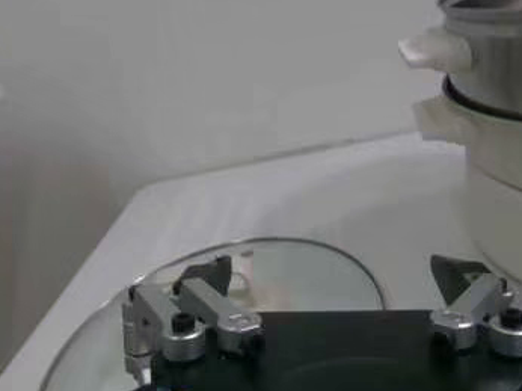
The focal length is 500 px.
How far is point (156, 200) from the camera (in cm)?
71.5
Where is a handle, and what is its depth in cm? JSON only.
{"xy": [438, 50], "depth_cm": 35.9}
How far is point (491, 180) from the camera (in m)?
0.38
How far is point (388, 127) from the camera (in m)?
0.76
